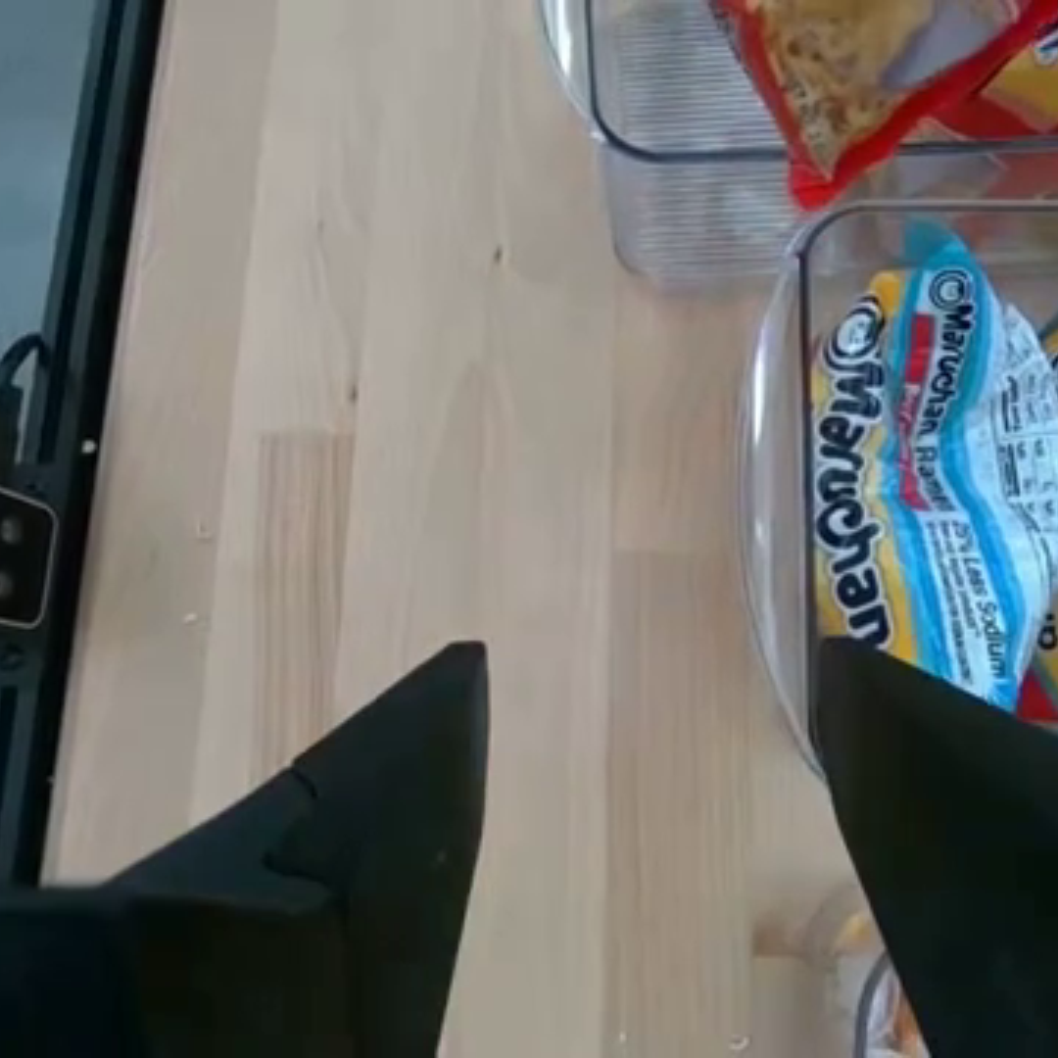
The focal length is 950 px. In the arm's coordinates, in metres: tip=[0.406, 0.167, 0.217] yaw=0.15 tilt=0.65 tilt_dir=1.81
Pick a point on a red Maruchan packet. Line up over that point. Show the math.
Red Maruchan packet: at (830, 98)
Where the gripper would land: (635, 773)
Error right in the picture ≈ 0.052 m
Error up in the picture ≈ 0.165 m
Picture right, in the arm's axes = (cos(yaw), sin(yaw)) = (cos(0.15), sin(0.15)) = (0.989, 0.149)
Picture up, in the arm's axes = (-sin(yaw), cos(yaw)) = (-0.149, 0.989)
Move = error right × picture right + error up × picture up = 0.052 × (0.989, 0.149) + 0.165 × (-0.149, 0.989) = (0.027, 0.171) m
New position = tip + move = (0.406, 0.167) + (0.027, 0.171) = (0.433, 0.338) m
Length of the move = √(0.027² + 0.171²) = 0.173 m
Lined up to begin with (within 0.02 m)? 0.173 ≥ 0.02, so no
